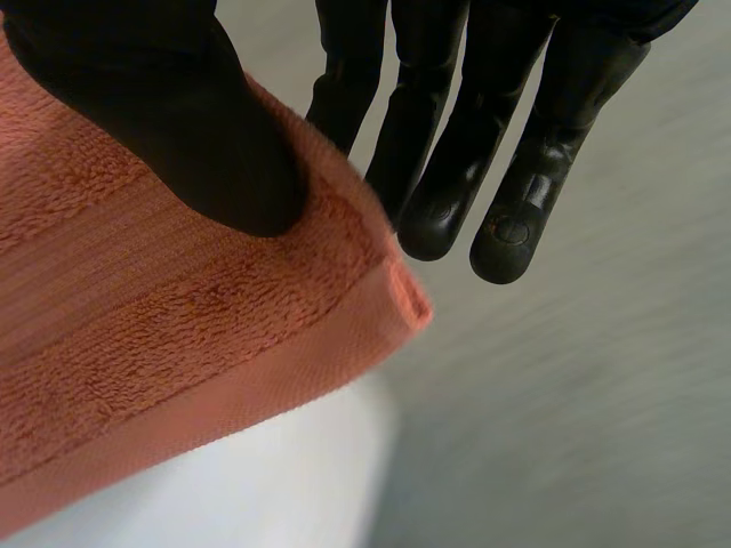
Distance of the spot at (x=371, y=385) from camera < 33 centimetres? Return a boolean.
false
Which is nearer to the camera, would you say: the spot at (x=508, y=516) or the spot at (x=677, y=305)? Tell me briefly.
Going with the spot at (x=677, y=305).
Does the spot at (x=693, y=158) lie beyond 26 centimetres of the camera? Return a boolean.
true
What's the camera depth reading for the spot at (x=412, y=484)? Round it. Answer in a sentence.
The camera is 62 centimetres from the spot at (x=412, y=484).
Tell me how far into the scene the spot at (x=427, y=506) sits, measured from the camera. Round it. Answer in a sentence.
The camera is 62 centimetres from the spot at (x=427, y=506).
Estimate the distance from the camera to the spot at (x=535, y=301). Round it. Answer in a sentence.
I'd say 56 centimetres.
